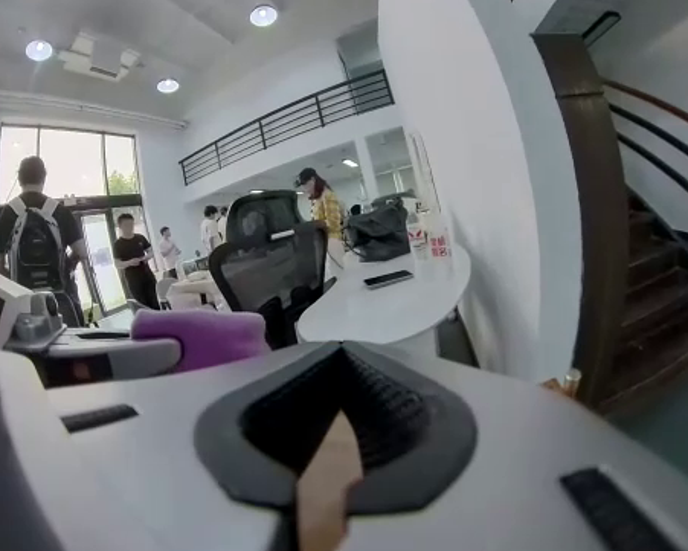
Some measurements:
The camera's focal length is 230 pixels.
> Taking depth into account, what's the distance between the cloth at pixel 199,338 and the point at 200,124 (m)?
6.64
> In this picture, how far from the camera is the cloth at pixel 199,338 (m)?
0.18
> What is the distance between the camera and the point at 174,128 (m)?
4.49
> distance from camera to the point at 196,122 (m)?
4.43
